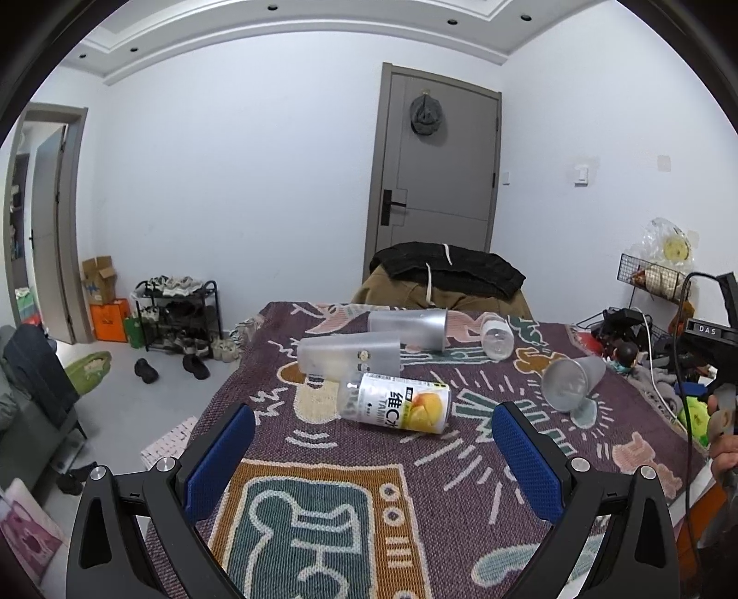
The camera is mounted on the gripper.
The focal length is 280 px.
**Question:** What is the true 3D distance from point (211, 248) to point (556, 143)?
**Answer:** About 220 centimeters.

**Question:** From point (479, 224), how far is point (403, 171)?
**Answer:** Estimated: 64 centimeters.

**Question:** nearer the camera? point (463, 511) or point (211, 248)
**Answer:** Should be point (463, 511).

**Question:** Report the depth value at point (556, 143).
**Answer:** Its depth is about 104 centimeters.

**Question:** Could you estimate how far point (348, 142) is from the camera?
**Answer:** About 153 centimeters from the camera.

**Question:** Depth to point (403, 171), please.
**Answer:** Depth: 163 centimeters.

